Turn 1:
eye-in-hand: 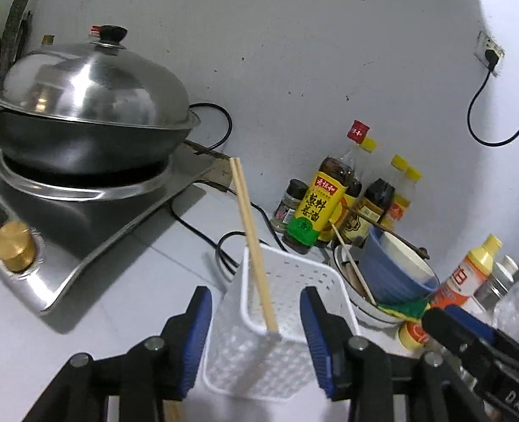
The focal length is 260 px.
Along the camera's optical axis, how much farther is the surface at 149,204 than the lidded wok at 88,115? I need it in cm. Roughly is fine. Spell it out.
eight centimetres
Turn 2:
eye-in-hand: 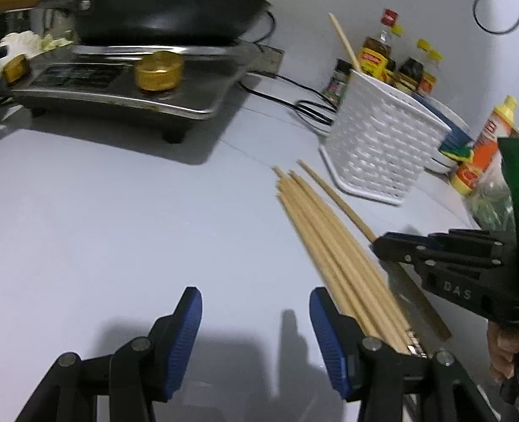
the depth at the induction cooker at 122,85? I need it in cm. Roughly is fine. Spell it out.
nineteen centimetres
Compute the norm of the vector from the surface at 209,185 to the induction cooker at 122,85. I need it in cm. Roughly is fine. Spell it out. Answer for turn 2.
twelve centimetres
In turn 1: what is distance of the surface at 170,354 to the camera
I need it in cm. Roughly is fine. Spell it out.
seven centimetres
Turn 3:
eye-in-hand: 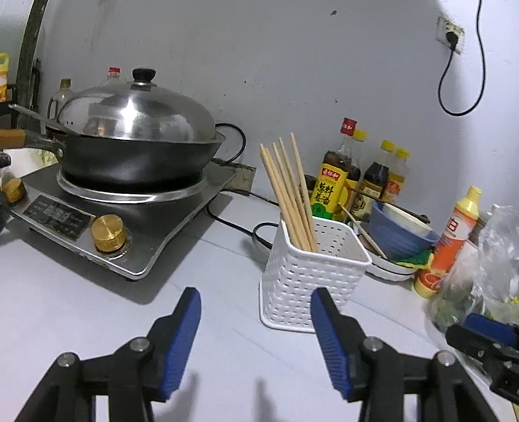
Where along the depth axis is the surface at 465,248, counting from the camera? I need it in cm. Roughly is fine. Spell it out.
thirty-seven centimetres
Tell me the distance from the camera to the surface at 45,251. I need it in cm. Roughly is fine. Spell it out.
twenty-nine centimetres
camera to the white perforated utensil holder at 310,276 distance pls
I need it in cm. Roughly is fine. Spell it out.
twenty-six centimetres
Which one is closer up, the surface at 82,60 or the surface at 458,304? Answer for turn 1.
the surface at 82,60
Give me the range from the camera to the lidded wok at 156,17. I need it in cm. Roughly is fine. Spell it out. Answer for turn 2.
twenty centimetres
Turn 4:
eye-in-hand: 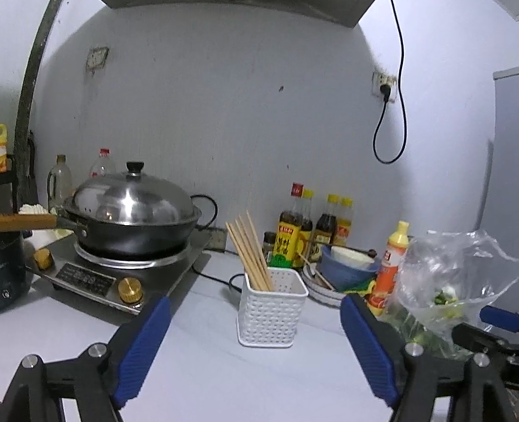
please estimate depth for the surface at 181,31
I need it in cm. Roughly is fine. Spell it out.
seventy centimetres
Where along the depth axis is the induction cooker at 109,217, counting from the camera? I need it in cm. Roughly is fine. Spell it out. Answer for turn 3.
twenty-five centimetres
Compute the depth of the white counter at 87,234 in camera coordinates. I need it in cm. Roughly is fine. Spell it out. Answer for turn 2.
fifteen centimetres
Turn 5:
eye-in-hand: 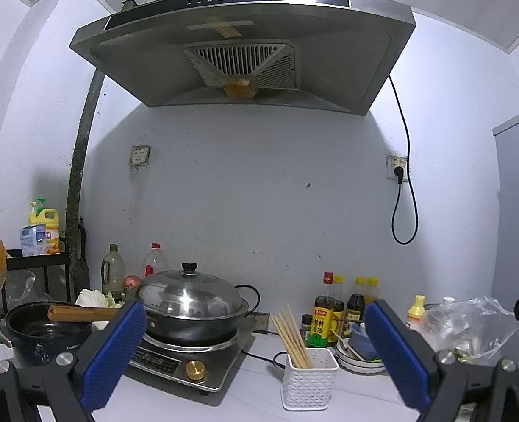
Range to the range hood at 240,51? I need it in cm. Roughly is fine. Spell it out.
sixty-seven centimetres
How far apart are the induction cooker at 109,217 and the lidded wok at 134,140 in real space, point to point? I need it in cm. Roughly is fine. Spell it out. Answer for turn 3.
ten centimetres
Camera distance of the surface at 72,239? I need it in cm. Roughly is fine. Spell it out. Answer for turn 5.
ninety-two centimetres
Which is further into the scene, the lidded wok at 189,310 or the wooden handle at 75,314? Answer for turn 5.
the lidded wok
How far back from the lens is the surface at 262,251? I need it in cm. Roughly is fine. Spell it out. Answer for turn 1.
twenty-three centimetres
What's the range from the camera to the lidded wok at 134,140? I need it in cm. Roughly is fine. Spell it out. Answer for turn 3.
twenty-eight centimetres
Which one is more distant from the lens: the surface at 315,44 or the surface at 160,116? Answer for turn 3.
the surface at 315,44
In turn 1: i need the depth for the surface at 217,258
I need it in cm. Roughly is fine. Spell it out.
thirty-eight centimetres
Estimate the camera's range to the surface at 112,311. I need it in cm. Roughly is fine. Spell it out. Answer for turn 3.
twenty-five centimetres
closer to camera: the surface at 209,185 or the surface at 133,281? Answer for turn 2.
the surface at 133,281
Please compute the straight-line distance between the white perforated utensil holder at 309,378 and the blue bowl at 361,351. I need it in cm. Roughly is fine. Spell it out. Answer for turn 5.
twenty-seven centimetres
